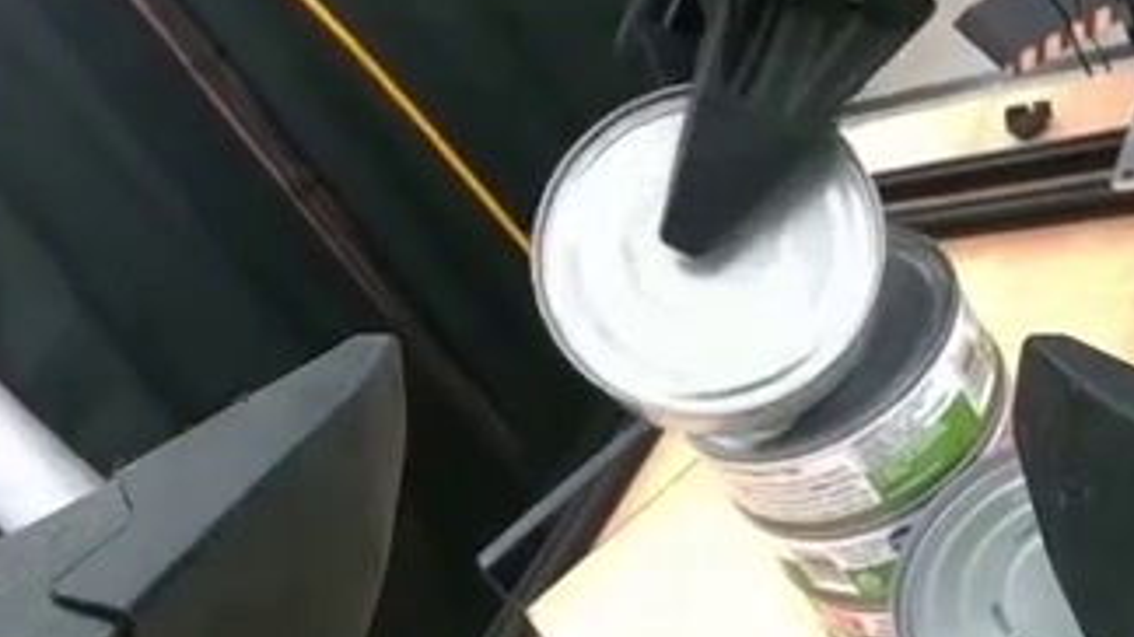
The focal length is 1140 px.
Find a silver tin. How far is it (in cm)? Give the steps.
Pixel: (712, 337)
Opposite edges: (541, 215), (864, 320)
Size in the image = √((864 - 541)² + (320 - 215)²) = 340 px
Real size ≈ 8.1 cm
Depth = focal length × real size / size in the image = 1140 × 8.1 / 340 = 27.2 cm
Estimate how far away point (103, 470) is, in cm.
131.1
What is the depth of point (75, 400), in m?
1.307
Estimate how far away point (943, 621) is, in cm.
25.3
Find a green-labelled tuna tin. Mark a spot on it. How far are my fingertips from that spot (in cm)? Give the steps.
Where the fingertips would meet: pixel (699, 403), depth ≈ 11.0 cm
Green-labelled tuna tin: pixel (831, 477), depth ≈ 28.0 cm
Ahead = object depth - fingertip depth = 28.0 - 11.0 = 17.0 cm
Right of the fingertips ≈ 4.9 cm
Down from the fingertips ≈ 4.8 cm
Distance = √(ahead² + right² + down²) = √(17.0² + 4.9² + 4.8²) = 18.3 cm
